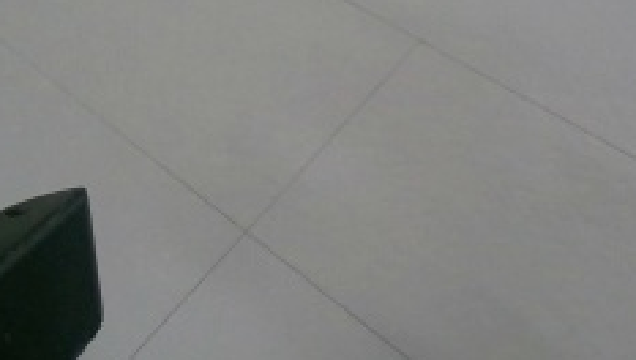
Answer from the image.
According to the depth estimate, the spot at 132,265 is 19 cm from the camera.
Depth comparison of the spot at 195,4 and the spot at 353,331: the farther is the spot at 195,4.
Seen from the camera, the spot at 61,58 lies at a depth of 23 cm.
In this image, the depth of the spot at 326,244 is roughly 18 cm.
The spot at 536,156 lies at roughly 19 cm from the camera.
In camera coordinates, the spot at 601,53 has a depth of 20 cm.
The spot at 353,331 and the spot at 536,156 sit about 8 cm from each other.
